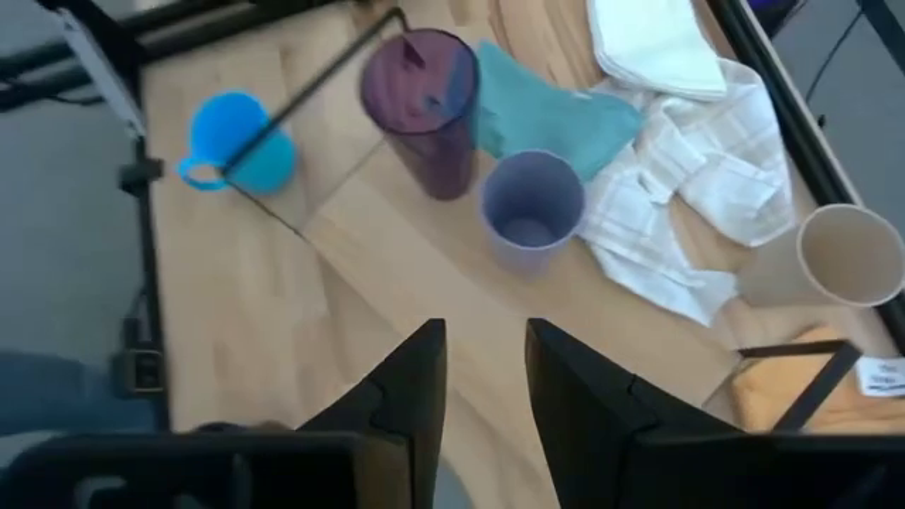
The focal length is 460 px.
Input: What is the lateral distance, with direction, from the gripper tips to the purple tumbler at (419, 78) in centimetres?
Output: 4 left
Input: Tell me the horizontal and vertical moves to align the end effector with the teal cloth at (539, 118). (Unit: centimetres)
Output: 9 right, 2 up
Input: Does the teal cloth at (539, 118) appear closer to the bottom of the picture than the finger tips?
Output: no
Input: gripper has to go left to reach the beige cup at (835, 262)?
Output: no
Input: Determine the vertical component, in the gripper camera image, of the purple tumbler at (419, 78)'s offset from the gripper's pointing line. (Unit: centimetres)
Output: 6 up
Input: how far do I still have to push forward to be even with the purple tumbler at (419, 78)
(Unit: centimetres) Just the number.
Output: 31
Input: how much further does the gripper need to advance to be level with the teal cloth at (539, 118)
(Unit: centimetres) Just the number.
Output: 44
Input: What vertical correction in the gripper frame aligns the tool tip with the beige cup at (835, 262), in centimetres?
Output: 9 down
